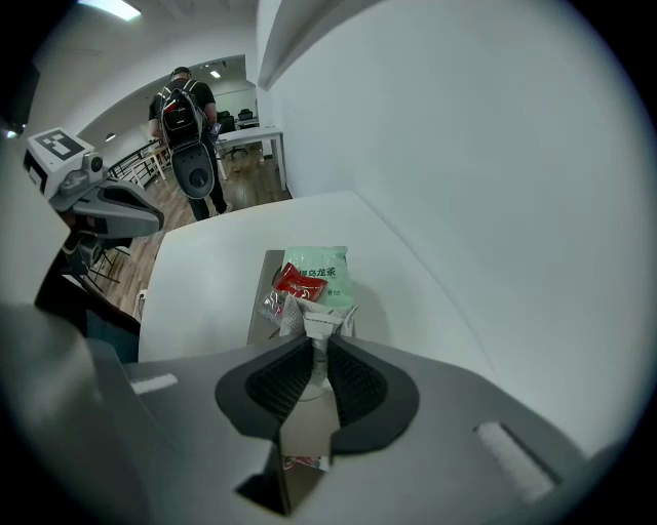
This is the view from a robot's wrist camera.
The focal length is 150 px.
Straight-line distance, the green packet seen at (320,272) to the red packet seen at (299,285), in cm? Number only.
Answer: 3.3
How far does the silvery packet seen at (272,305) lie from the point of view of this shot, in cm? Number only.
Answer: 17.3
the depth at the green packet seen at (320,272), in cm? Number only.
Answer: 19.4
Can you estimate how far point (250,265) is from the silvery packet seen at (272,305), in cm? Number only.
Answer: 14.9
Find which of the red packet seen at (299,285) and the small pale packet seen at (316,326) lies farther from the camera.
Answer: red packet
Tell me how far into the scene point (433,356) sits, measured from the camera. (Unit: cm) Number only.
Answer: 19.5
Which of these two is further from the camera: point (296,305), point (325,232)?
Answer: point (325,232)
